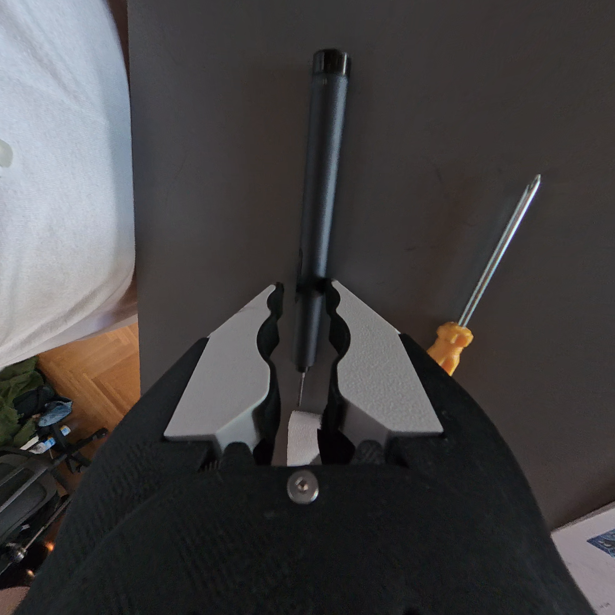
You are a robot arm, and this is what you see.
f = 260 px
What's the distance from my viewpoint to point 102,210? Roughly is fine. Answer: About 15 cm from the camera.
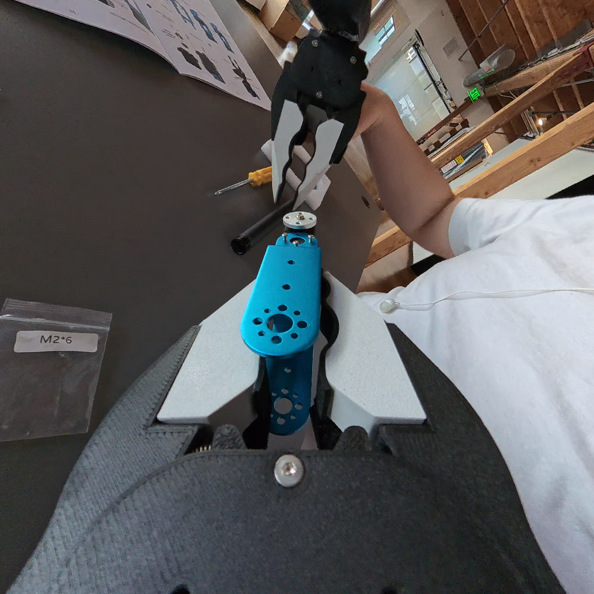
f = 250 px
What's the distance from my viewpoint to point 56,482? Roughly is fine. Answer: About 11 cm from the camera.
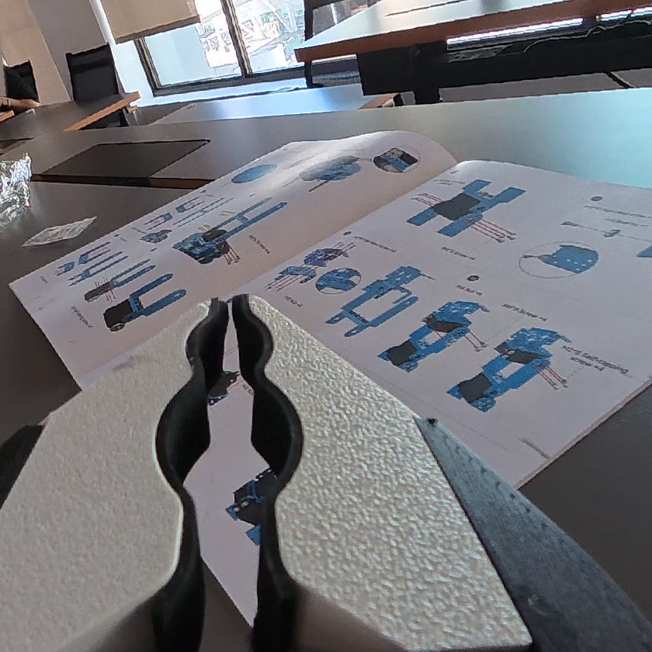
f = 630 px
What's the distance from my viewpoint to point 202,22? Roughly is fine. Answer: About 482 cm from the camera.
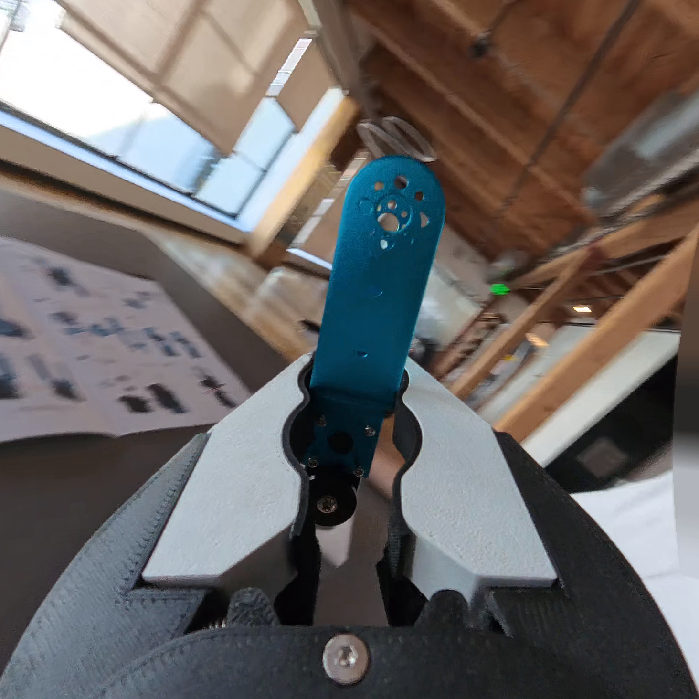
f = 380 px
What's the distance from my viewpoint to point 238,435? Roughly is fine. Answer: About 9 cm from the camera.
